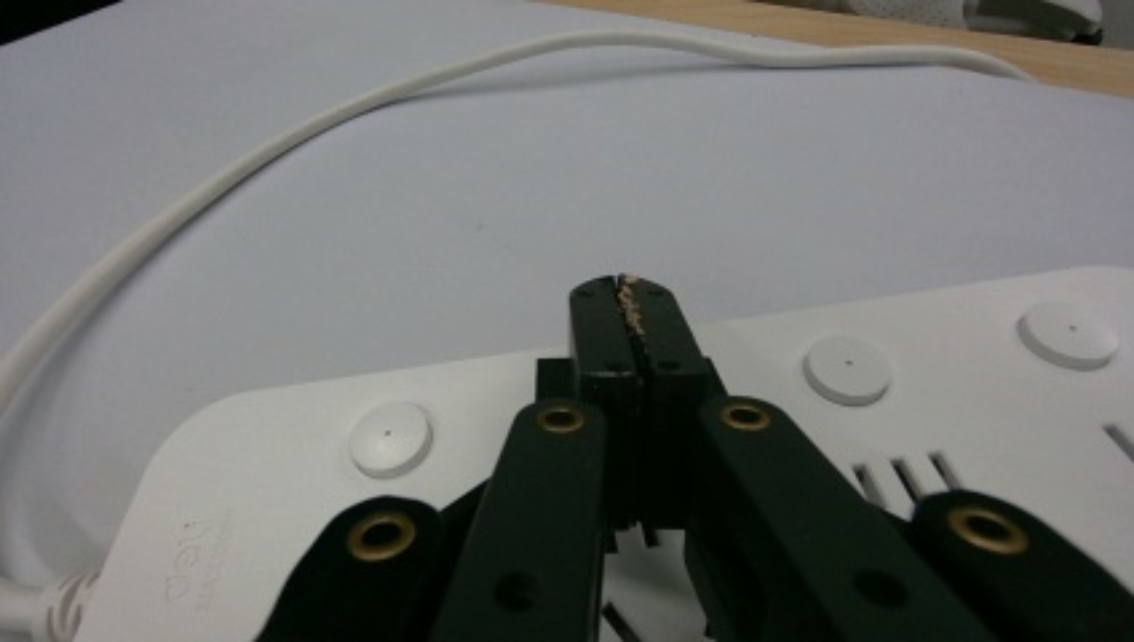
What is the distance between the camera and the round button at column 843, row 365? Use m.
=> The round button at column 843, row 365 sits about 0.103 metres away.
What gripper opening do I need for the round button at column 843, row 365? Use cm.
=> Close to 1.4 centimetres.
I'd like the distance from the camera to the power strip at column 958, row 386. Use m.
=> Its depth is about 0.099 metres.
